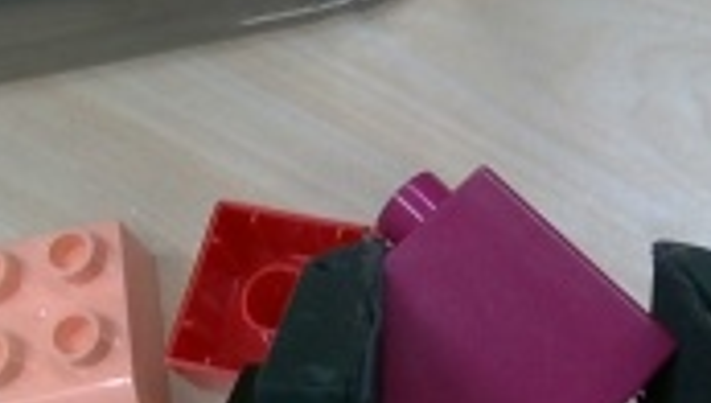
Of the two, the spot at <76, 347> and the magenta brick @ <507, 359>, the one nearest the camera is the magenta brick @ <507, 359>.
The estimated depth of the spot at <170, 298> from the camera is 7.3 inches.
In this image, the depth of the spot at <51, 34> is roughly 8.5 inches.
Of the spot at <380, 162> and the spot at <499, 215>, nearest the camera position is the spot at <499, 215>.
